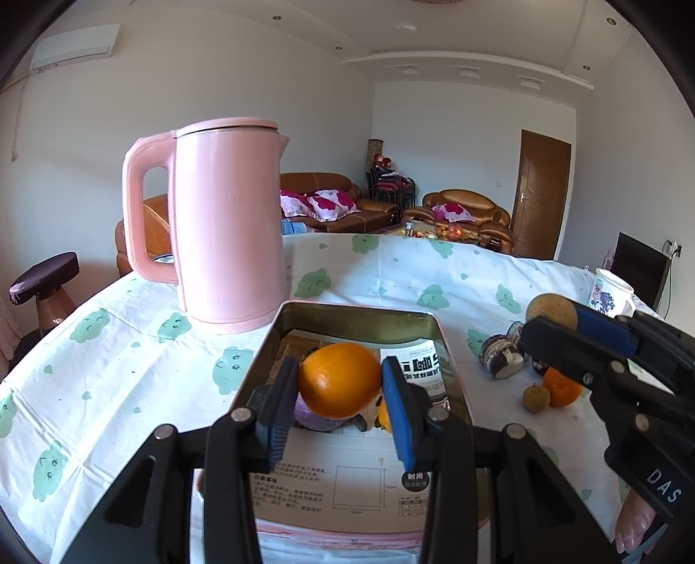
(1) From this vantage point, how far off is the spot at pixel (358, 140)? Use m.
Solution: 3.89
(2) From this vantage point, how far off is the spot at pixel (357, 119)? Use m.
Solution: 3.69
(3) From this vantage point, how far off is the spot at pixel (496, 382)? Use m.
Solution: 0.22
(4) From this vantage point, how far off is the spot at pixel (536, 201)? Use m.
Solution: 3.14
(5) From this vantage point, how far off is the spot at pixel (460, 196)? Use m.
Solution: 3.44
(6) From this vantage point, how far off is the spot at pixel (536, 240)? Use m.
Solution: 3.34
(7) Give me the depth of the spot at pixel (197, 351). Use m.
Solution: 0.24
